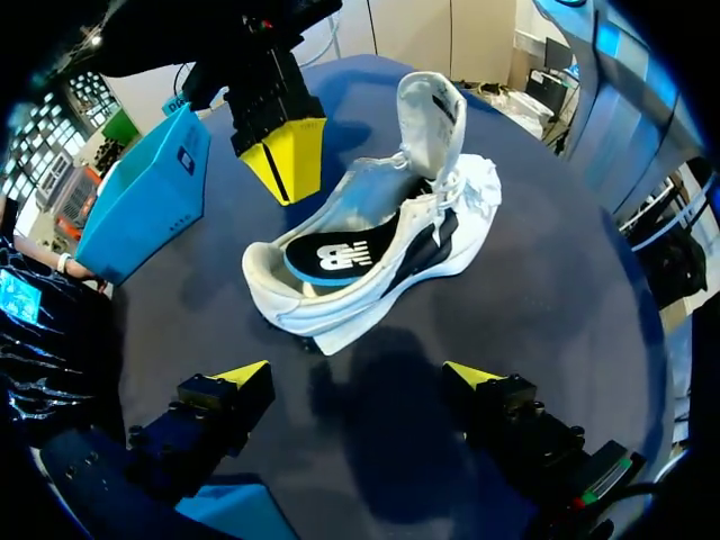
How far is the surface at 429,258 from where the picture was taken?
About 18.7cm.
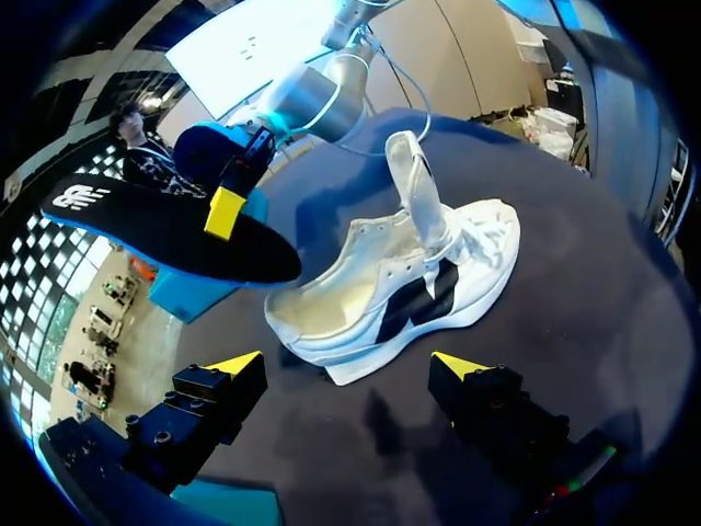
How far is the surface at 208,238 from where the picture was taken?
About 14.5cm.
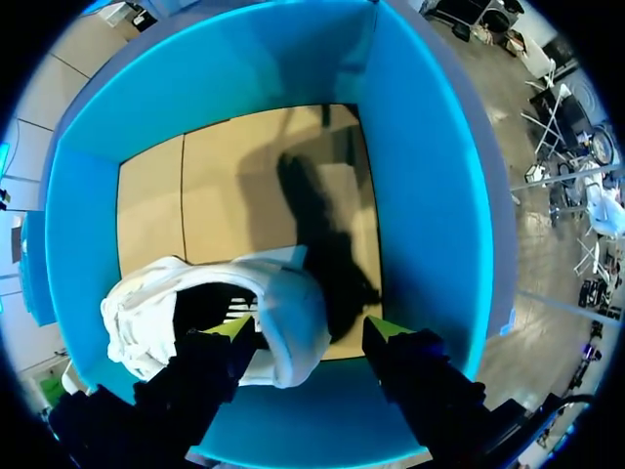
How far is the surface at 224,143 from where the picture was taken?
About 20.2cm.
